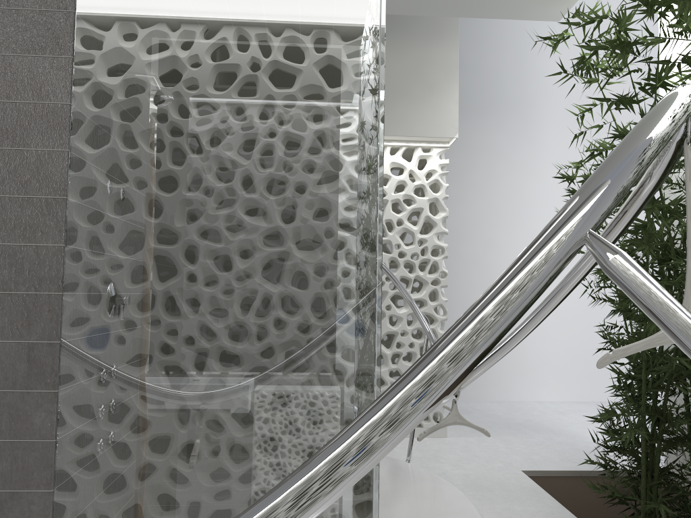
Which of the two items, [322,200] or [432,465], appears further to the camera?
[432,465]

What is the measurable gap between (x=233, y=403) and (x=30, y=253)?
697 mm

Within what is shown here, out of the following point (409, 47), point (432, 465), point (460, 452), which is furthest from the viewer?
point (409, 47)

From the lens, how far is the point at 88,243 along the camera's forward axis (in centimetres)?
166

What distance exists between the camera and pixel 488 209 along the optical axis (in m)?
8.82

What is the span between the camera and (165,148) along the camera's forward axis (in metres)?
1.69

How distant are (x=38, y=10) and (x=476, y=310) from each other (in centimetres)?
158

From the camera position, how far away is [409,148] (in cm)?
657

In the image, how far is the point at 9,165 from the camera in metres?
1.66

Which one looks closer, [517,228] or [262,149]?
[262,149]

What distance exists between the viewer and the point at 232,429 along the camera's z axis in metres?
1.65

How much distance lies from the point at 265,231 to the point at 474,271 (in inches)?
290

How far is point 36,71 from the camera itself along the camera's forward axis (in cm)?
168

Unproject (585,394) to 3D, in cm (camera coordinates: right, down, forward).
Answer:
(350, 198, 874)

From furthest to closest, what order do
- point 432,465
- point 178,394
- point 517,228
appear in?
point 517,228 > point 432,465 > point 178,394

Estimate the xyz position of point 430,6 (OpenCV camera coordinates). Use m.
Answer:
(0.73, -2.19, 5.19)

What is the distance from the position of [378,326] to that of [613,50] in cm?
245

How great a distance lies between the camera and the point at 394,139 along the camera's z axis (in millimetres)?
6431

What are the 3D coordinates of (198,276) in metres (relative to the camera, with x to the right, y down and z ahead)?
(-0.41, 0.05, 1.68)

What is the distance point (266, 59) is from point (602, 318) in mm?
8277

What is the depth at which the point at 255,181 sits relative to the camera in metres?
1.70

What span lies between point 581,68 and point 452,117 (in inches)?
67.8

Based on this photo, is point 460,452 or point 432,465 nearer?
point 432,465
